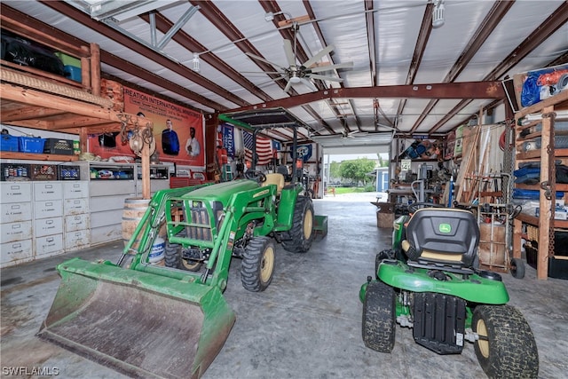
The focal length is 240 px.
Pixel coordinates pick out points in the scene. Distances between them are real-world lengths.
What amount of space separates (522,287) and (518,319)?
2.10 m

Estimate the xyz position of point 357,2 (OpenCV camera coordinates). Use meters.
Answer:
(0.92, -2.35, 3.07)

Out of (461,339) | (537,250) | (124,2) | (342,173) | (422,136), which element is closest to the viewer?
(461,339)

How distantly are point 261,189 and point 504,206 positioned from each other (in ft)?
10.3

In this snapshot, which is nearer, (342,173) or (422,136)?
(422,136)

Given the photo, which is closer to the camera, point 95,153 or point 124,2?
point 124,2

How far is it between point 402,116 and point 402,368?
889 cm

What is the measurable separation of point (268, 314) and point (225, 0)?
3.66 meters

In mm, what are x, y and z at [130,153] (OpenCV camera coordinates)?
(-3560, -846, 5688)

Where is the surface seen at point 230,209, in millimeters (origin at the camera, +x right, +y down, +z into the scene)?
(-501, 190, 2281)

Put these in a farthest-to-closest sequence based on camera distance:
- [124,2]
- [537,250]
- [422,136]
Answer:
1. [422,136]
2. [537,250]
3. [124,2]

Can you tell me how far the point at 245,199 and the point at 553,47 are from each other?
216 inches

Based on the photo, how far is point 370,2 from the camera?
3.05 metres

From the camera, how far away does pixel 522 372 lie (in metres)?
1.35

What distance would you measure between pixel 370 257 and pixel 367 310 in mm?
2400

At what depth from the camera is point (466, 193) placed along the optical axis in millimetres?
5055

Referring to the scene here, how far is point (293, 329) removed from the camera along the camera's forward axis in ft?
6.68

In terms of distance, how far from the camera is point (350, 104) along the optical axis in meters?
7.68

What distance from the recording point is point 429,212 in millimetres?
1726

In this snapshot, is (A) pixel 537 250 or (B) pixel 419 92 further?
(B) pixel 419 92

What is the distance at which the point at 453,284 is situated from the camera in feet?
5.08

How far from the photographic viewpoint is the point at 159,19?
3451mm

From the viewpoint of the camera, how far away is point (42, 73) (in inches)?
124
